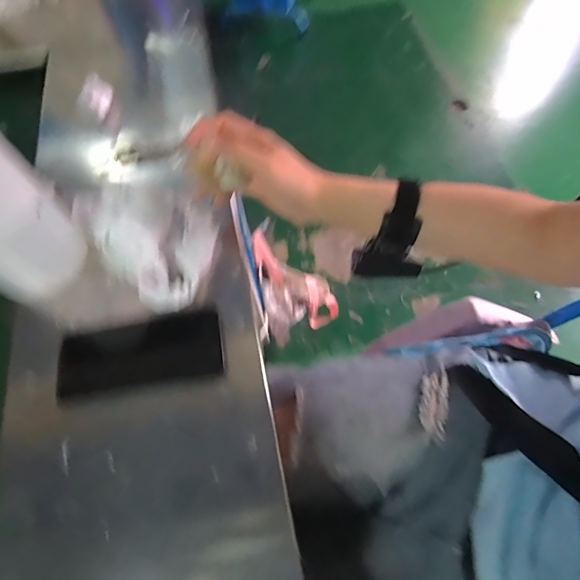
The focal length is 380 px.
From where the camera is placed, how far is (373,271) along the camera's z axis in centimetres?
39.7

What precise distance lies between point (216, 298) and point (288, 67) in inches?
65.13

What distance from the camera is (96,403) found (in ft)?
1.08

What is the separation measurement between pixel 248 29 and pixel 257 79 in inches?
7.72

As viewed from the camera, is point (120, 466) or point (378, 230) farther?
point (378, 230)

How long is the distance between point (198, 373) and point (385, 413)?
19.6 centimetres

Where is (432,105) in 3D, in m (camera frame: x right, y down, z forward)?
(0.641, -0.831, 1.703)

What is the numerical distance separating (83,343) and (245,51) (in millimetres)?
1726

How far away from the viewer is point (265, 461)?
1.041 feet

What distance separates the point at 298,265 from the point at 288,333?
0.748 feet

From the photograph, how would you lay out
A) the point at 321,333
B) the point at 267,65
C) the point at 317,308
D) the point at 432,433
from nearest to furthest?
the point at 432,433, the point at 317,308, the point at 321,333, the point at 267,65

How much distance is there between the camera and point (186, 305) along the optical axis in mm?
370

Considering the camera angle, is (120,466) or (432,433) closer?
(120,466)

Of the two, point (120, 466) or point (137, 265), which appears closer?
point (120, 466)

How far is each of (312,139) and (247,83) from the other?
38.6 centimetres

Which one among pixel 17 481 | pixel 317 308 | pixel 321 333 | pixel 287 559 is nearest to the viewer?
pixel 287 559

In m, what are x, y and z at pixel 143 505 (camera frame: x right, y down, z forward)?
(-0.118, 0.174, 0.305)

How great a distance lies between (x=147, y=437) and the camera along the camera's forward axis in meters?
0.32

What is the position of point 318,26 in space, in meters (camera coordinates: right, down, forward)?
(0.124, -1.153, 1.655)

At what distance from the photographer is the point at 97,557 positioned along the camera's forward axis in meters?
0.29

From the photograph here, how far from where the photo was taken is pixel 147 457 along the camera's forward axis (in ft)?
1.04

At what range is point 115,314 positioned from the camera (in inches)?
14.62

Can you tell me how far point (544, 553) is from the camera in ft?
0.97
